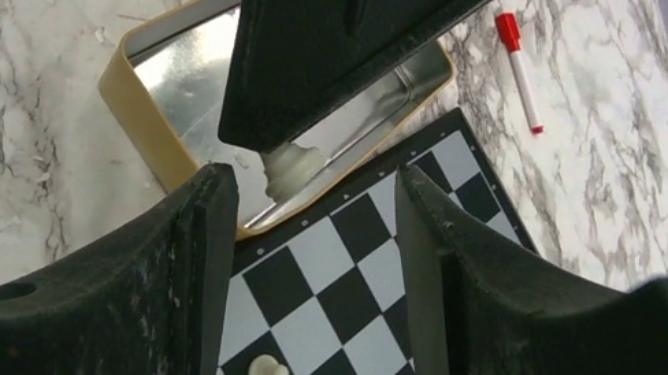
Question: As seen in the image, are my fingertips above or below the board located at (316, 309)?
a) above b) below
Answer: a

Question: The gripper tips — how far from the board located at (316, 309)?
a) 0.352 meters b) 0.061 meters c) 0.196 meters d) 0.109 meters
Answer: c

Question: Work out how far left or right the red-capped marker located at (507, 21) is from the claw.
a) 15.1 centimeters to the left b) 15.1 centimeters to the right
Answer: b

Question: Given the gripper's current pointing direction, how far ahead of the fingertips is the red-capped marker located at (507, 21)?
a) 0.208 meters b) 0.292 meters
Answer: b

